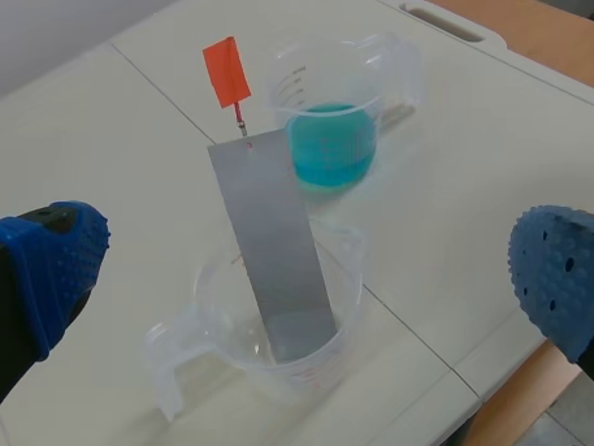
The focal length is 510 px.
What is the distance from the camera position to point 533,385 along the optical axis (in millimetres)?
523

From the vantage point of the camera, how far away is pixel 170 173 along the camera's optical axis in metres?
0.460

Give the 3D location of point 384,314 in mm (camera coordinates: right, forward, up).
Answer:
(59, 354, -62)

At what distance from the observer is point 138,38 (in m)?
0.597

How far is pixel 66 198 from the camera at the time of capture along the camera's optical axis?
458 millimetres

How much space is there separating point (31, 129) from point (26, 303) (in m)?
0.509

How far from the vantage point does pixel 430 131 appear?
447 mm

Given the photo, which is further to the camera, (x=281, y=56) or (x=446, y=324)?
(x=281, y=56)

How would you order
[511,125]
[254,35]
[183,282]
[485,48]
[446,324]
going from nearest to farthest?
[446,324] < [183,282] < [511,125] < [485,48] < [254,35]

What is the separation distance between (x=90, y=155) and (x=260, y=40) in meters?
0.223

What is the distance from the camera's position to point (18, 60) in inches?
26.50

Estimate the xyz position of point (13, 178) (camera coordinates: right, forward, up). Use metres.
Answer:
(-0.279, 0.483, 0.044)

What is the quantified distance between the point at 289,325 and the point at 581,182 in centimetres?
24.8

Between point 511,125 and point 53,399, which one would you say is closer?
point 53,399

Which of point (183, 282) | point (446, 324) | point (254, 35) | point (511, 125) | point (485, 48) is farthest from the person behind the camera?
point (254, 35)

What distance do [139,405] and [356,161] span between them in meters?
0.238

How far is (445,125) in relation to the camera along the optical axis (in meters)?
0.448

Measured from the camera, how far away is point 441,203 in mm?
402

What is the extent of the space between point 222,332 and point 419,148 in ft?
0.774

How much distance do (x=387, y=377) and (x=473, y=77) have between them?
0.296m

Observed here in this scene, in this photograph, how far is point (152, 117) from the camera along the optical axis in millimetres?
509

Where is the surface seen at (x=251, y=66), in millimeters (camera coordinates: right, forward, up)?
(-49, 536, 165)
